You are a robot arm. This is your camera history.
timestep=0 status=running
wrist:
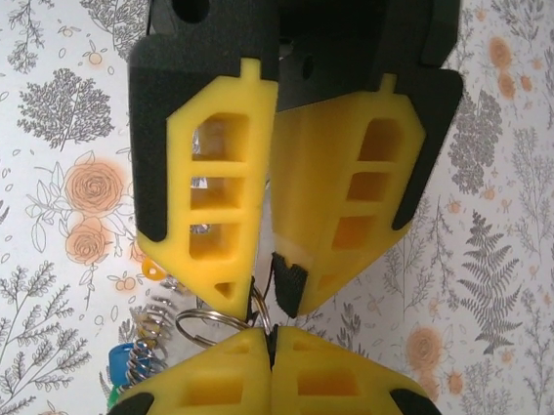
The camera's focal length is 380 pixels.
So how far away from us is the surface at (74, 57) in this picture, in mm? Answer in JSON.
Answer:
{"answer_mm": 276}
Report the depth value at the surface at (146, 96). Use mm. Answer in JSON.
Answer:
{"answer_mm": 63}
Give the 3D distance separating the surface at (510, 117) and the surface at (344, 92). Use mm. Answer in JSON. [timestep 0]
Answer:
{"answer_mm": 485}
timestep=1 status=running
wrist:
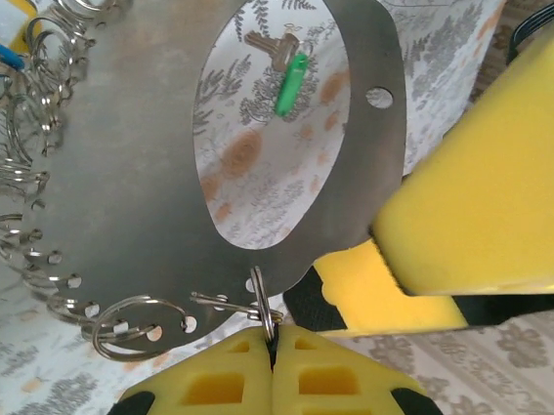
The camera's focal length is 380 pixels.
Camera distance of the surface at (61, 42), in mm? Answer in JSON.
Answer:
{"answer_mm": 153}
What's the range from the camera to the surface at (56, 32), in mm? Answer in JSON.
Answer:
{"answer_mm": 150}
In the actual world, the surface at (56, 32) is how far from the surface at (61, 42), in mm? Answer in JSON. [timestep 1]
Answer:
{"answer_mm": 4}
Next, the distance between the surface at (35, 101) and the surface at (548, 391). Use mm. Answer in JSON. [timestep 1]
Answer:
{"answer_mm": 712}
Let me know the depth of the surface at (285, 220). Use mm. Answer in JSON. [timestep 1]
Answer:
{"answer_mm": 411}
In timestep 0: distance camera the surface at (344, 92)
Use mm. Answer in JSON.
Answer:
{"answer_mm": 81}
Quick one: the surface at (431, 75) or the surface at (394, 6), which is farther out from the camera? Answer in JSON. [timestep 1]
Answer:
{"answer": "surface at (431, 75)"}
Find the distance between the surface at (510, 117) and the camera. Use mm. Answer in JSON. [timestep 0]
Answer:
{"answer_mm": 472}
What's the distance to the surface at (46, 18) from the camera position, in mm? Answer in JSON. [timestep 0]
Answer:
{"answer_mm": 270}
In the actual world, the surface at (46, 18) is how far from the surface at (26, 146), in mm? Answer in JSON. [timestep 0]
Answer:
{"answer_mm": 98}
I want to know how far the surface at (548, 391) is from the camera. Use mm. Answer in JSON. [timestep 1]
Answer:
{"answer_mm": 563}
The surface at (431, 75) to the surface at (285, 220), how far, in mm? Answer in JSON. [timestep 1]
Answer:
{"answer_mm": 283}
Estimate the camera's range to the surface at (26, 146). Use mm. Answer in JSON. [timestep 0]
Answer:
{"answer_mm": 260}
